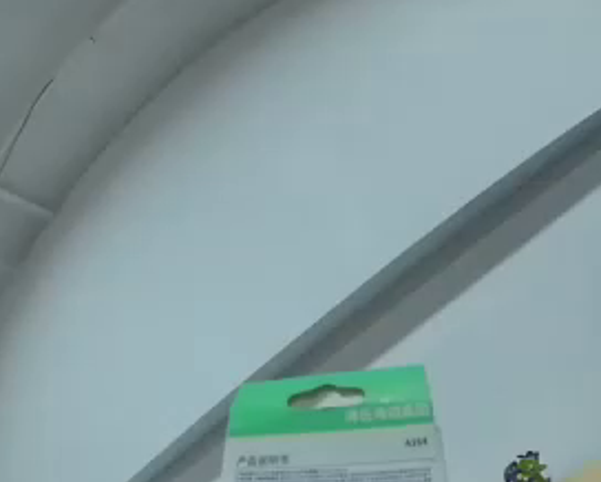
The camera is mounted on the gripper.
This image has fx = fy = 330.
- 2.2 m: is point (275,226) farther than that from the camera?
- no
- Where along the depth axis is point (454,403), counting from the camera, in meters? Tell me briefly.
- Roughly 0.777 m.
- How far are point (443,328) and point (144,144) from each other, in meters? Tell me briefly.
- Roughly 1.531 m.
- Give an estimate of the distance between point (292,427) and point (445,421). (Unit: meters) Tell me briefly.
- Around 0.893 m.
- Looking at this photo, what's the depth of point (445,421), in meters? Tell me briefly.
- Roughly 0.762 m from the viewpoint.
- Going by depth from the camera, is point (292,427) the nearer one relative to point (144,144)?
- yes
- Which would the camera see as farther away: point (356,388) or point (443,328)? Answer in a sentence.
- Point (443,328) is further away.
